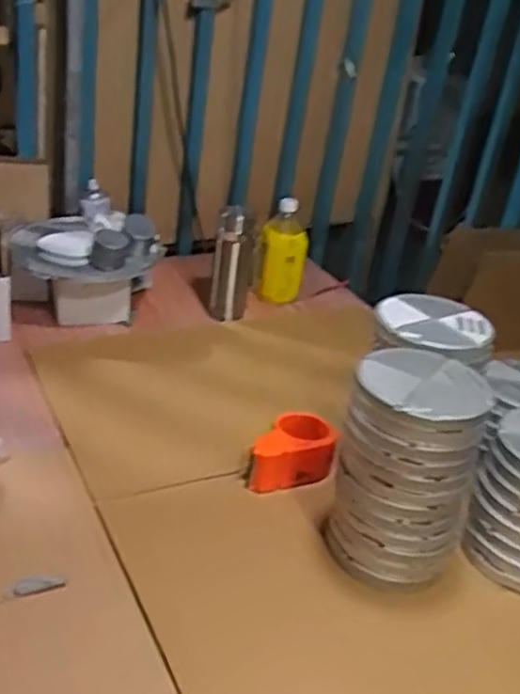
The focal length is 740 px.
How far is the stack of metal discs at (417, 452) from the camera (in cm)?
81.0
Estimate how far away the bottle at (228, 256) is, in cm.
132.3
